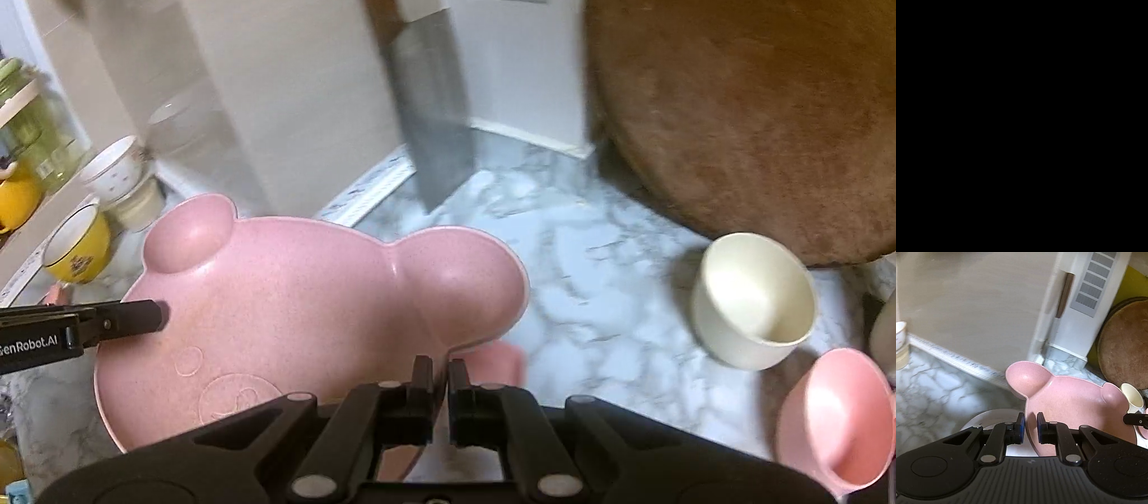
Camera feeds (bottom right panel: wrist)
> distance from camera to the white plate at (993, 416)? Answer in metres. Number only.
0.275
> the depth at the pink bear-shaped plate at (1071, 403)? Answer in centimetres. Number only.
20.2
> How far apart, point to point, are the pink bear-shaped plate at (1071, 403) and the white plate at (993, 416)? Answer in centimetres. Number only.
15.3
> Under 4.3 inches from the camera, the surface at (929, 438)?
No
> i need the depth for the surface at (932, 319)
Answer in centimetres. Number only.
28.8
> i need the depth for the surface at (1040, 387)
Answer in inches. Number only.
8.0
